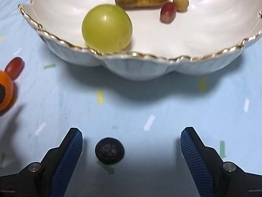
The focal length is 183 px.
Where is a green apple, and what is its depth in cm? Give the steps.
Position in the image: (107, 28)
Opposite edges: (81, 30), (132, 26)
Span in the image = sqrt((132 - 81)^2 + (30 - 26)^2) = 51 px
Actual span ≈ 4.6 cm
Depth = focal length * actual span / span in the image = 183 * 4.6 / 51 = 16.5 cm
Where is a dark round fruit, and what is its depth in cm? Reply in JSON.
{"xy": [109, 151], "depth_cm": 12.4}
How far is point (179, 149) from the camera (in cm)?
13.3
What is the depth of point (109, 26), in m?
0.15
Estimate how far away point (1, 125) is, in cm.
14.4
